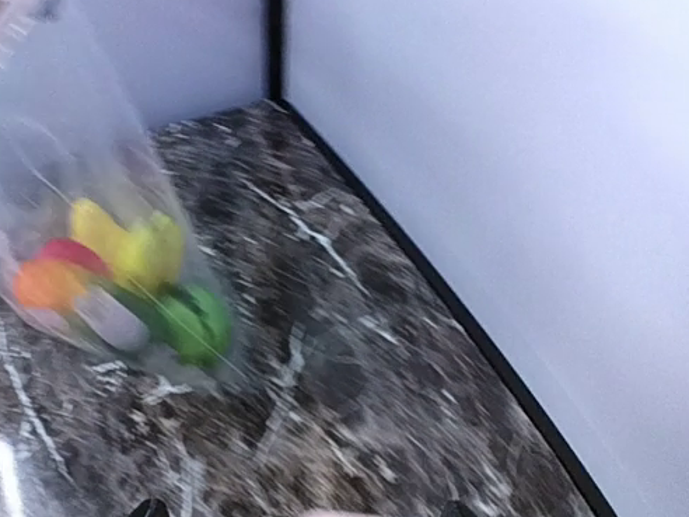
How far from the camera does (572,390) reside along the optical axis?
0.460 m

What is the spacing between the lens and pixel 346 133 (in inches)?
28.64

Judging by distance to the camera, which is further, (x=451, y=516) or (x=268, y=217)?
(x=268, y=217)

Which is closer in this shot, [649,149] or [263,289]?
[649,149]

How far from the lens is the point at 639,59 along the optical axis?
296mm

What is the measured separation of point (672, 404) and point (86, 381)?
582 mm

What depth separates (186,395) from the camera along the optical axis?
0.459m

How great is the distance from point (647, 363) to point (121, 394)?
0.516 meters

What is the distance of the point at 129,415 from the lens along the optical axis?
1.429ft

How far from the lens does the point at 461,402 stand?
48.7cm

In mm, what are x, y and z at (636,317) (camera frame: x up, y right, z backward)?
(-48, 260, -370)

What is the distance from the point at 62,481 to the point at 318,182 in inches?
20.30

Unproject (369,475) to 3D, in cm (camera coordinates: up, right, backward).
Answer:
(-20.6, 2.6, -42.6)

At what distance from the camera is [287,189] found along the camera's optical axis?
67.9cm

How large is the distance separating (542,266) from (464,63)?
22.3 centimetres

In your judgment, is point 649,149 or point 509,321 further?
point 509,321

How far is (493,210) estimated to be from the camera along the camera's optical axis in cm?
50.4

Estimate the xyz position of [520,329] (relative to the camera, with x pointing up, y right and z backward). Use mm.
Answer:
(-78, 199, -514)

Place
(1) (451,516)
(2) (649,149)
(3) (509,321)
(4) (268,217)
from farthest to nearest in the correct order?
(4) (268,217), (3) (509,321), (2) (649,149), (1) (451,516)

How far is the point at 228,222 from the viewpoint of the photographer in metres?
0.626

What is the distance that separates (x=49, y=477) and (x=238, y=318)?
0.892 feet

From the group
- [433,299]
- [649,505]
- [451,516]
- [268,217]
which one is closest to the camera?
[451,516]

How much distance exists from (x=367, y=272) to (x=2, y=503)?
49.4 centimetres
